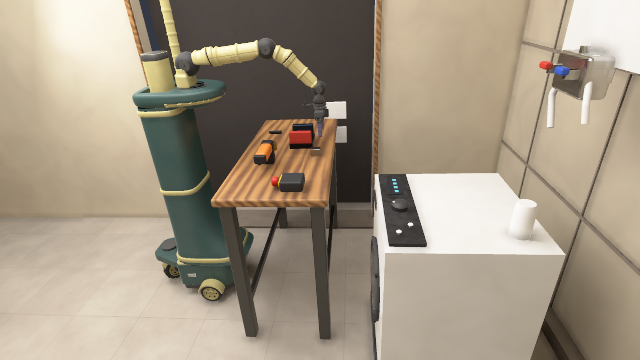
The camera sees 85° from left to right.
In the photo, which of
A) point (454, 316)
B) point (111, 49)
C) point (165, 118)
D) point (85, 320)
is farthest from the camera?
point (111, 49)

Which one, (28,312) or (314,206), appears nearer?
(314,206)

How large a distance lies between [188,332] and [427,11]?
233.0cm

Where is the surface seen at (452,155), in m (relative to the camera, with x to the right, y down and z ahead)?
(0.961, -0.178, 2.547)

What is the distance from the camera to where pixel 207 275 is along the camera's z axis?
6.900ft

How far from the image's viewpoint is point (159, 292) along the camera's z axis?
2225mm

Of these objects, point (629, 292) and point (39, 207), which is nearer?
point (629, 292)

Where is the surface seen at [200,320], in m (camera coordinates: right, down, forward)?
(-0.684, 0.804, 2.010)

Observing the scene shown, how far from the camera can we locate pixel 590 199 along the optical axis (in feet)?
5.106

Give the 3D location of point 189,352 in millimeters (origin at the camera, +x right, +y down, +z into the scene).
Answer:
(-679, 898, 1828)

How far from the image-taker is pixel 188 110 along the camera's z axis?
1.827 meters

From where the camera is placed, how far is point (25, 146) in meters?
2.800

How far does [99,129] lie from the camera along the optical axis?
105.44 inches

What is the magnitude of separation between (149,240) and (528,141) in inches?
107.86

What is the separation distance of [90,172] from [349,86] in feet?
7.214

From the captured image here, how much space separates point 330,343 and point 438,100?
5.476ft

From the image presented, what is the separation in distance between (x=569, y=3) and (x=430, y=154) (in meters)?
1.161

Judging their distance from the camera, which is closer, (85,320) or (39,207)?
(85,320)

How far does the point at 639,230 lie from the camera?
1.291m

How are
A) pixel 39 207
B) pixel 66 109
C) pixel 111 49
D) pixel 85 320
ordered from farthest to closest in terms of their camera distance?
pixel 39 207, pixel 66 109, pixel 111 49, pixel 85 320

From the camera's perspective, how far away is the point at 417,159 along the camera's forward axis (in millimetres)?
2583

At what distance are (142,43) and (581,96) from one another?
97.05 inches

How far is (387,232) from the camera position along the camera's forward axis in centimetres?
127.2
